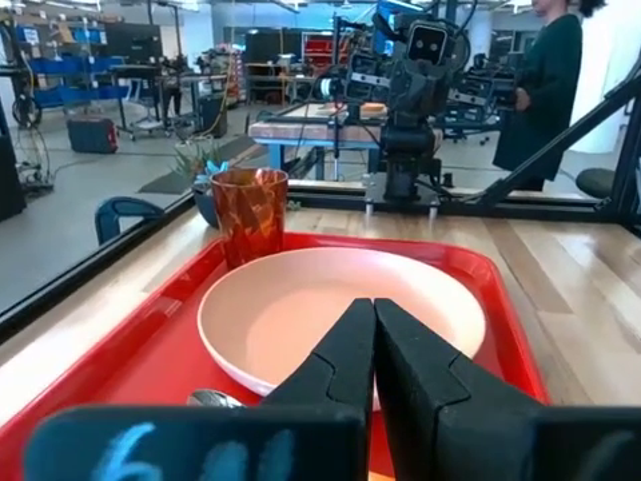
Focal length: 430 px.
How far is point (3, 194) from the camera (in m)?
2.991
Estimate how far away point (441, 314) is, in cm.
41.2
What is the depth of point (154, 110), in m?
5.299
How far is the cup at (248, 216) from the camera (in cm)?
50.8
